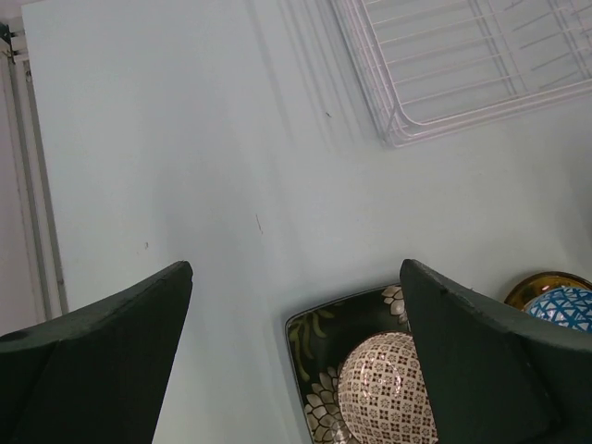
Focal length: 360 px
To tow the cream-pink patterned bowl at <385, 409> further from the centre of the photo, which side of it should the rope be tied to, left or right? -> Right.
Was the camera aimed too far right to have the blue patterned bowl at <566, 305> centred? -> No.
